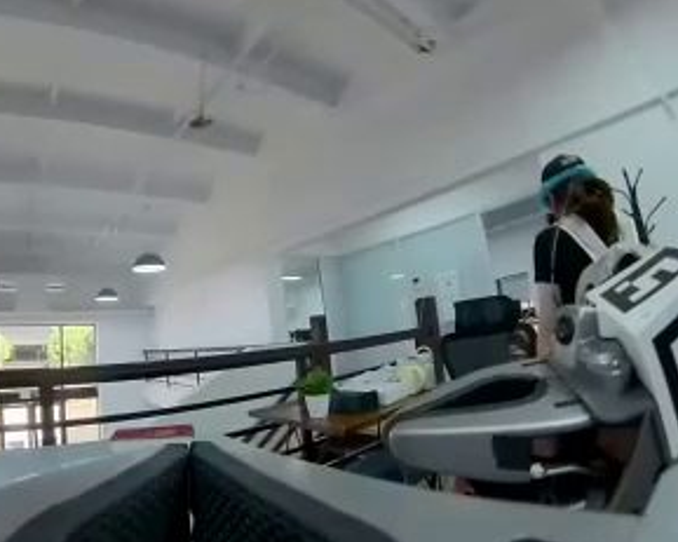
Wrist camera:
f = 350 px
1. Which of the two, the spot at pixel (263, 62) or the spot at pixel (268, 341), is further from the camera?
spot at pixel (268, 341)
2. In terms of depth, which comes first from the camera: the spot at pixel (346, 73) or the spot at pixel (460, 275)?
spot at pixel (346, 73)
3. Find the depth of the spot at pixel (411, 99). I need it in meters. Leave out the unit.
3.61
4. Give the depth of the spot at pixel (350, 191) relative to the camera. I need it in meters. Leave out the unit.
4.14
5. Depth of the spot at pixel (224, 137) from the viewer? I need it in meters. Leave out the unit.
4.36
